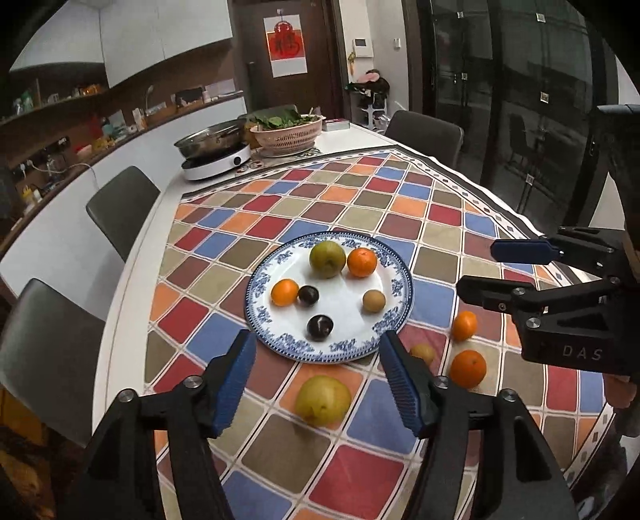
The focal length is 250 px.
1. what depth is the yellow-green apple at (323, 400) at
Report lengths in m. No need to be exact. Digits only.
0.18
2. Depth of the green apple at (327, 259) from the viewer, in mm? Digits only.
310
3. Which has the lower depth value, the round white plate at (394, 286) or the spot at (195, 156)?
round white plate at (394, 286)
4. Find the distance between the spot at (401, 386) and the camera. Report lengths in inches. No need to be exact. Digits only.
3
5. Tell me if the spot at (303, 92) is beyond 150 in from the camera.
No.
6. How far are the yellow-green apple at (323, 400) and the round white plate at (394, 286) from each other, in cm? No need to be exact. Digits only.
17
